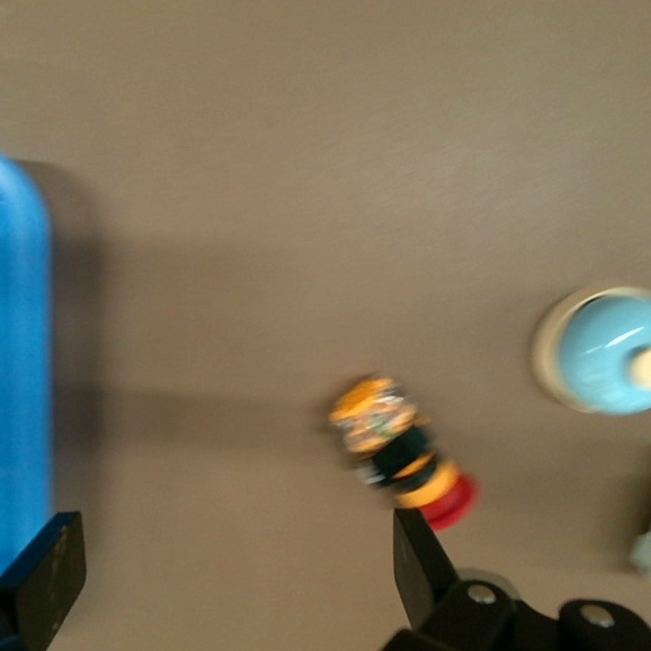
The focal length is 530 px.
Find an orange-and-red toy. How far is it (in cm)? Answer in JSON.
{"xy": [383, 427], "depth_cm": 25.1}
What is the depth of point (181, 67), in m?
0.245
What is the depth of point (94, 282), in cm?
26.4
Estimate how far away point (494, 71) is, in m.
0.247
